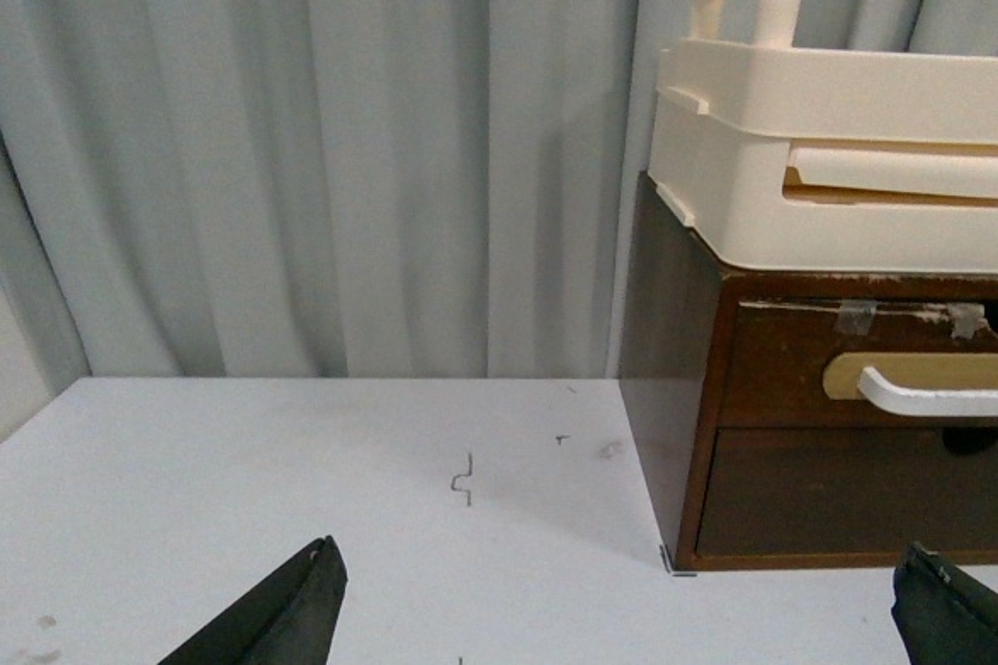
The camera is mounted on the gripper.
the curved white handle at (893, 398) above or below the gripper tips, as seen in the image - above
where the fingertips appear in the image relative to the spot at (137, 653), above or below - above
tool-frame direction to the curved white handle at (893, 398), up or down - down
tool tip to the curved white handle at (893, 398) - 12.7 inches
